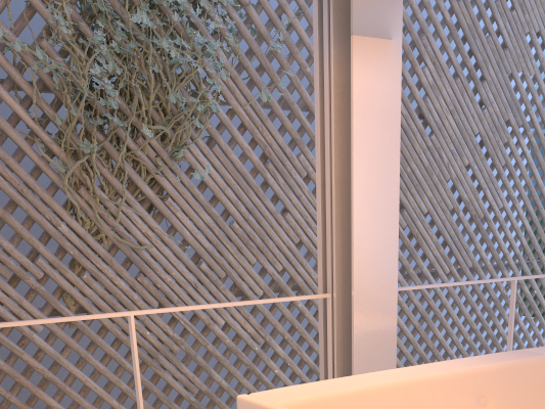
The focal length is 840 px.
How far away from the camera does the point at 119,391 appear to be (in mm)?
5093

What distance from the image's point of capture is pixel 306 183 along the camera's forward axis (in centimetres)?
431

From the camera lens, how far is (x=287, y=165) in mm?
4164

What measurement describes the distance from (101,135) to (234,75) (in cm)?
68

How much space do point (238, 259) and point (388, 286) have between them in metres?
1.73

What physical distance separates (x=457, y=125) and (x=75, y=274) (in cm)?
233

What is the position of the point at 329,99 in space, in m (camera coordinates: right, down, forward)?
(0.14, -0.24, 2.34)

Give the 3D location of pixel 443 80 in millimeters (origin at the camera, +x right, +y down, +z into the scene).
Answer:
(872, -587, 4808)

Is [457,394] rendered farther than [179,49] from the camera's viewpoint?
No

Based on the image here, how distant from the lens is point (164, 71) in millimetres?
3784

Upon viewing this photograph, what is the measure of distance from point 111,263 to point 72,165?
369 millimetres

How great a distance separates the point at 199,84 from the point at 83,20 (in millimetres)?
500

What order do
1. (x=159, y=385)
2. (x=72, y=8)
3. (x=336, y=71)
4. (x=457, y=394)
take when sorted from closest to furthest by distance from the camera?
(x=457, y=394) → (x=336, y=71) → (x=72, y=8) → (x=159, y=385)

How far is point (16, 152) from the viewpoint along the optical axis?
11.3 ft

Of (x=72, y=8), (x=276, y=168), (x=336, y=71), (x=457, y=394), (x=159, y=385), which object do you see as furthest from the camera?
(x=159, y=385)

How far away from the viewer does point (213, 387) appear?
5.43 m

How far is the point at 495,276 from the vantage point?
5.15 metres

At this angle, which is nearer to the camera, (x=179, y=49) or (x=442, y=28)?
(x=179, y=49)

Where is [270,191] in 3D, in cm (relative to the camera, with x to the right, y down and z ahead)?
(-1, -6, 567)

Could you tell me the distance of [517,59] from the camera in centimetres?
519

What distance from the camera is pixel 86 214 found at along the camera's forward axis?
139 inches

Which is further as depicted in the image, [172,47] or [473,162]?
[473,162]

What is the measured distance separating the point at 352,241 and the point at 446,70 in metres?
2.74
